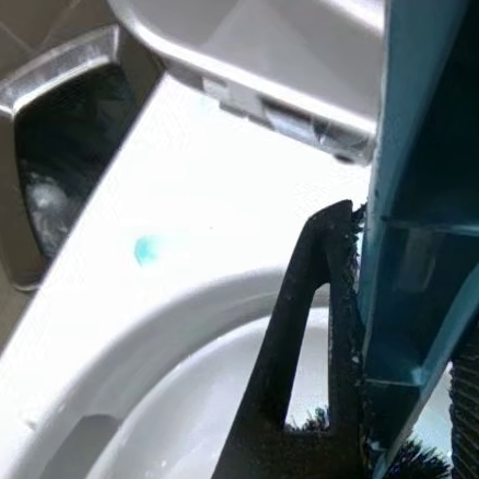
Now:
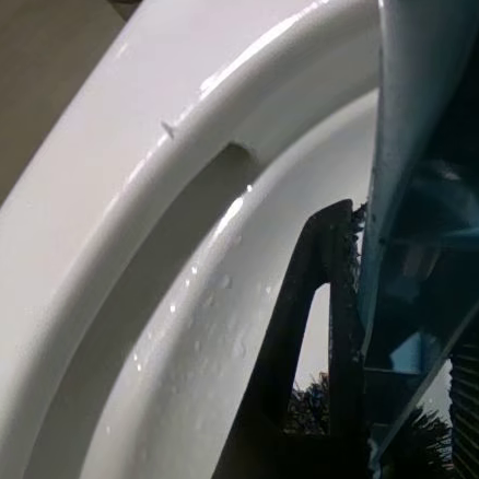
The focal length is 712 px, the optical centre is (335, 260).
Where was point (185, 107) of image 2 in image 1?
[41, 410]
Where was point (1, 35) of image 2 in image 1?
out of view
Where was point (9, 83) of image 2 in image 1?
out of view
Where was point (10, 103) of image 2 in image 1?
out of view
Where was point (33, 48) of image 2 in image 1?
out of view
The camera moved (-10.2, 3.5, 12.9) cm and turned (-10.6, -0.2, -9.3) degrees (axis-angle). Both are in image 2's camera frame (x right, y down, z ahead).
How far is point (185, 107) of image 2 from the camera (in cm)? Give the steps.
Same point in image 1: (41, 410)
Lens distortion: small
Corrected for the turn = (41, 410) rotated by (10.6, 0.2, 9.3) degrees = (39, 228)
Parallax in x = 39 − 185 = -146 px
Pixels from centre = 39 − 335 = -296 px
Depth = (focal length × move right − pixels from centre × move ahead) ÷ parallax = (712 × (-10.2) − (-296) × 12.9) ÷ (-146) = (-7262.4 − (-3818.4)) ÷ (-146) = -3444 ÷ (-146) = 23.6 cm
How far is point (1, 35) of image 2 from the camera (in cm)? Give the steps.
Same point in image 1: out of view, so can't triangulate
Depth by eye ≈ 55.8 cm
